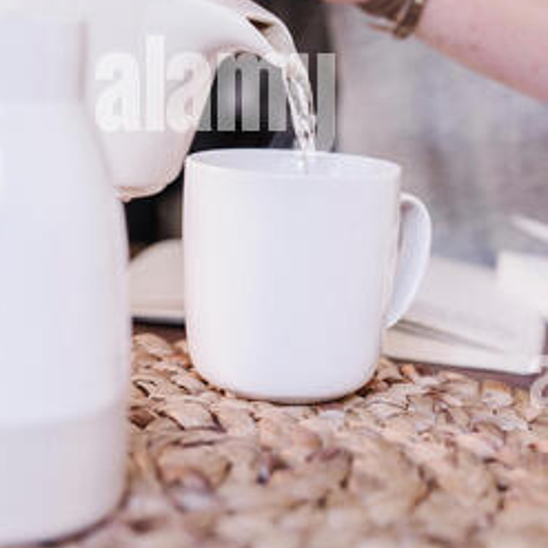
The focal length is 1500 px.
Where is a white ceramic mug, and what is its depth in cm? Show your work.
Position in the image: (296, 269)
Opposite edges: (249, 396), (338, 156)
Span in the image = √((338 − 249)² + (396 − 156)²) = 256 px
Physical span ≈ 9.9 cm
Depth = focal length × physical span / span in the image = 1500 × 9.9 / 256 = 58.0 cm
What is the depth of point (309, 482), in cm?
51.6
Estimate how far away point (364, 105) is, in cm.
119.3
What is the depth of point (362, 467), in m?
0.529
